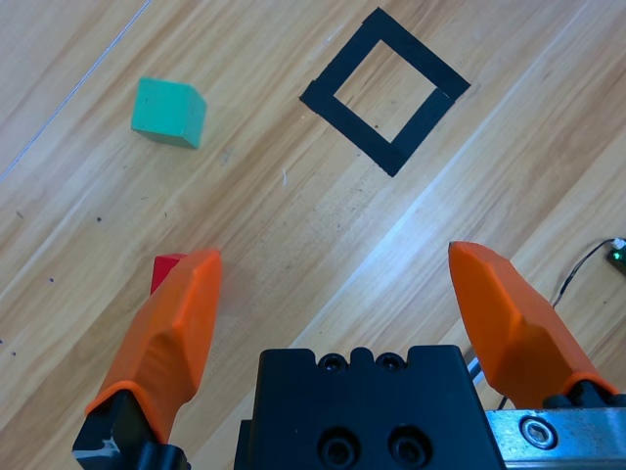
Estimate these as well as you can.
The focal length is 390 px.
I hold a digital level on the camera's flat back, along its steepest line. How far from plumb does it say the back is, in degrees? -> About 88 degrees
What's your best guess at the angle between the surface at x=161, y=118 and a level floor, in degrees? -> About 1 degree
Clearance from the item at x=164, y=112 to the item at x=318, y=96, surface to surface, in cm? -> About 7.7 cm
